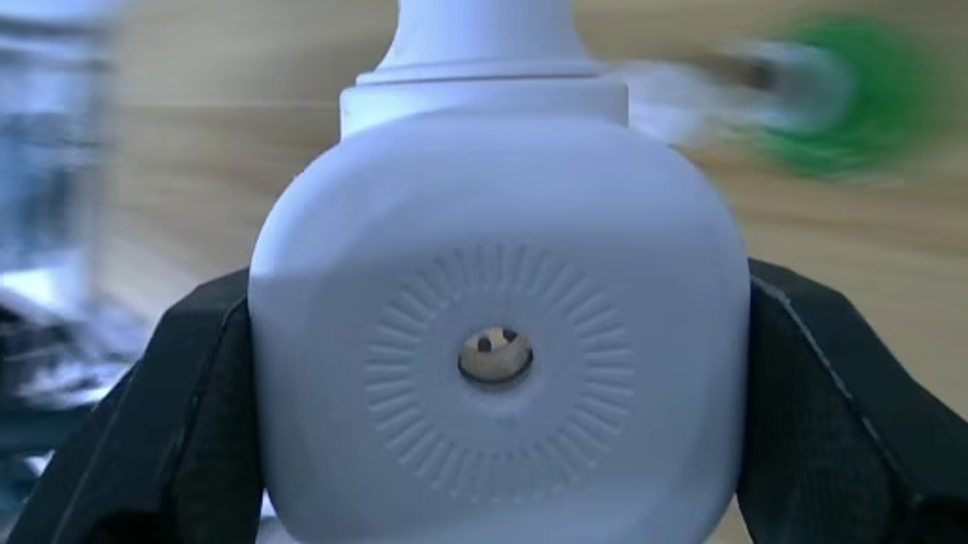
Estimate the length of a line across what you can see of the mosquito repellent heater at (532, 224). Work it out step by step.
True span ~ 5.2 cm
Edge pixels: (265, 224), (734, 224)
Apparent span = 734 - 265 = 469 px
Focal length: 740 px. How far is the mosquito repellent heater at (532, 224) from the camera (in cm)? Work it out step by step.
Distance = focal length * true span / apparent span = 740 * 5.2 / 469 = 8.2 cm
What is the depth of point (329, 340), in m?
0.078
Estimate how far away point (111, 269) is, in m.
0.771
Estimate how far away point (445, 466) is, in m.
0.082
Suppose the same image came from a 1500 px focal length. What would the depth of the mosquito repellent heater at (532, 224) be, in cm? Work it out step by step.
Distance = focal length * true span / apparent span = 1500 * 5.2 / 469 = 16.6 cm
